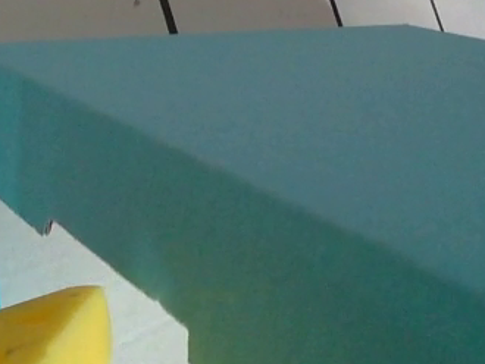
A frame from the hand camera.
The distance separating the box located at (378, 191) from the fingertips is 0.029m.
